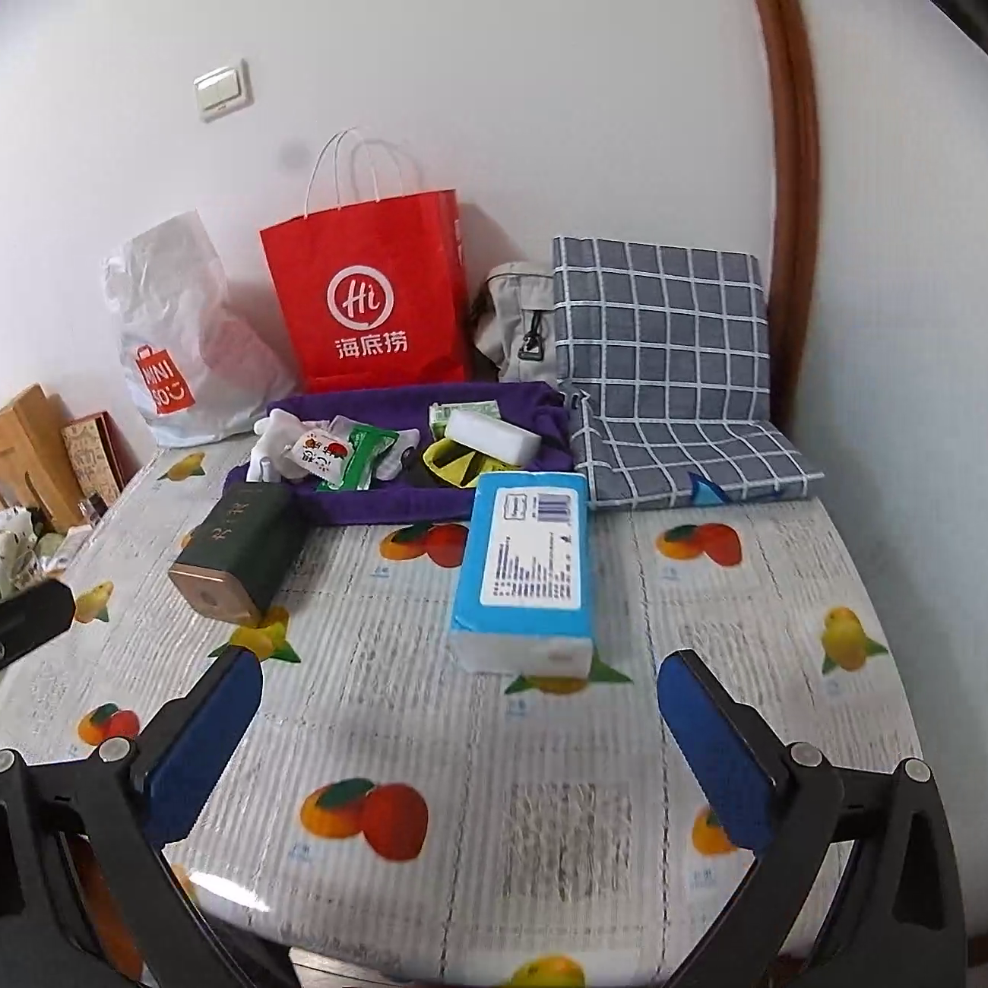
If this photo were placed immediately to the right of another photo, would the white soft toy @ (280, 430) be closer to the join than to this photo's outer edge?
Options: yes | no
Answer:
yes
In the camera view, does sliding the white soft toy toward the white sponge block @ (473, 430) mean moving it right or left?
Options: right | left
Answer:
right
By the rule that equal-sized things look smaller with distance, which of two equal-sized objects at these positions would seem smallest, the white soft toy or the blue tissue pack?
Options: the blue tissue pack | the white soft toy
Answer:
the white soft toy
In the OpenGL convention, where the camera looks down the negative z axis, which object has a z value nearer to zero, the white soft toy or the blue tissue pack?
Options: the white soft toy | the blue tissue pack
Answer:
the blue tissue pack
